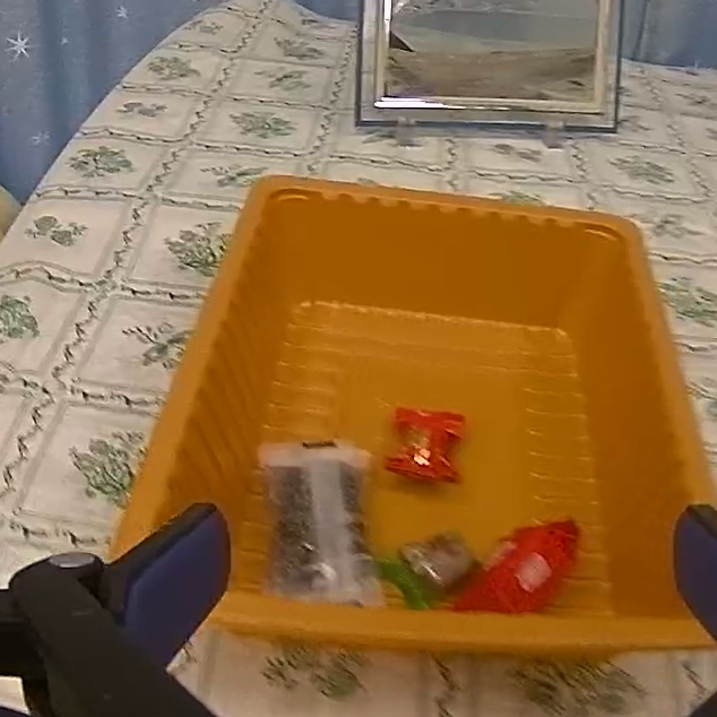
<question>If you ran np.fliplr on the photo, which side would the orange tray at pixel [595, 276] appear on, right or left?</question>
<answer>left</answer>
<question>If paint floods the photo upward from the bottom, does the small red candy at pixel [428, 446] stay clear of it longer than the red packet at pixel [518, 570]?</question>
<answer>yes</answer>
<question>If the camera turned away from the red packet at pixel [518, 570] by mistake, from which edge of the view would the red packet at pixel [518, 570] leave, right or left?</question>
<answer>right</answer>
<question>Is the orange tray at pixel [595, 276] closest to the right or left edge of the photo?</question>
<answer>right</answer>
